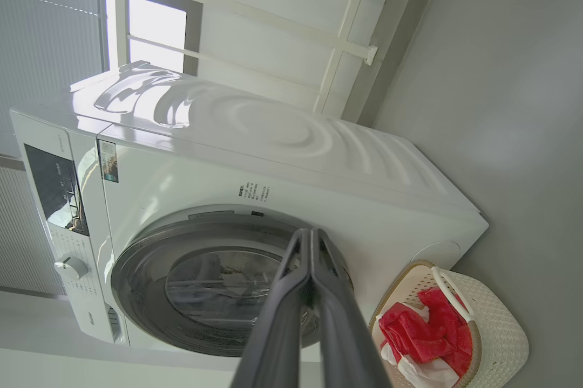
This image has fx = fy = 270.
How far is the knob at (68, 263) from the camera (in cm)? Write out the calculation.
Real span ~ 5.3 cm
Endpoints: (62, 255), (80, 278)
Apparent span = sqrt((80 - 62)**2 + (278 - 255)**2) = 29 px
Depth = focal length * real span / apparent span = 270 * 5.3 / 29 = 49.3 cm
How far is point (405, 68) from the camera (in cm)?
97.1
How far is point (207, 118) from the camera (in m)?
0.508
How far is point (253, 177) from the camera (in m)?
0.407
